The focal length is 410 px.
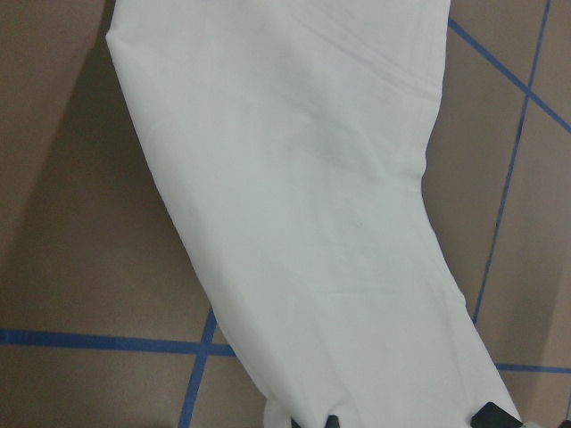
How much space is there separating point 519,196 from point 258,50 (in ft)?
1.620

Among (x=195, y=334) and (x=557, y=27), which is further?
(x=557, y=27)

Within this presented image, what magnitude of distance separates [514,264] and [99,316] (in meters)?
0.601

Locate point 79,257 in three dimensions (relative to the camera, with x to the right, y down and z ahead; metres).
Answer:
(-0.151, 0.030, 0.305)

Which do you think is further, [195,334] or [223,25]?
[195,334]

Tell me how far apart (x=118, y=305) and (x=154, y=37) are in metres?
0.206

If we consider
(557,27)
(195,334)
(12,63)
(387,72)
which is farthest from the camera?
(557,27)

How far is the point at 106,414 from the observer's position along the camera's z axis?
1.062 ft

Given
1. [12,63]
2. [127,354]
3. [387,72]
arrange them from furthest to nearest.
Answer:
[387,72] > [127,354] > [12,63]

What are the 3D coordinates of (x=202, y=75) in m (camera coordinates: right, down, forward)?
(-0.066, -0.112, 0.329)

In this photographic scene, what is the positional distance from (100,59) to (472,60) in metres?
0.455

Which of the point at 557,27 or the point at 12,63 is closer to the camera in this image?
the point at 12,63

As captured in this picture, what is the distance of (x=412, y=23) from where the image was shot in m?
0.465

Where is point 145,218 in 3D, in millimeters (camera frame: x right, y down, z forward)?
(-109, 2, 323)

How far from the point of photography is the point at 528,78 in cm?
63.1

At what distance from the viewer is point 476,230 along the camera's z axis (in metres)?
0.583

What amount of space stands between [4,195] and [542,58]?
29.03 inches

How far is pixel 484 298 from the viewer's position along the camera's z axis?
60.6 cm

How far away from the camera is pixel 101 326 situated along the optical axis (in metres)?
0.318

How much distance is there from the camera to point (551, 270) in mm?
721

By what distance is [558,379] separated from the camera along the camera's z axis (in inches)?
30.04

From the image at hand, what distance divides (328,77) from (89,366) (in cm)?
32.4

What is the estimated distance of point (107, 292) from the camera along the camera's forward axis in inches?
12.51
